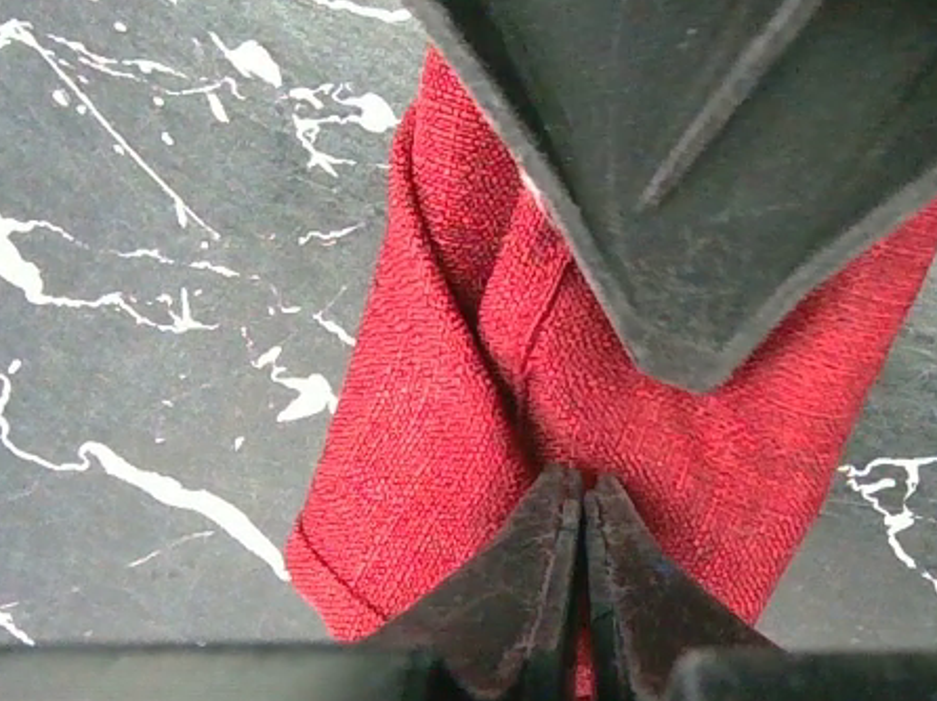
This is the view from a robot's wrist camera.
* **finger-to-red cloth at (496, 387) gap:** 21 mm
